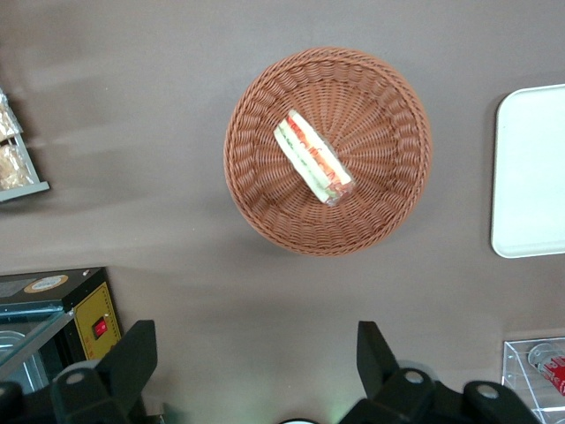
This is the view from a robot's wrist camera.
As viewed by the camera, the sandwich sits, relative to the gripper fingers, on the right.
The sandwich seen at 313,158 reaches the basket seen at 266,203 after moving, by the camera's directions, 67 millimeters left, 54 millimeters down and 100 millimeters forward.
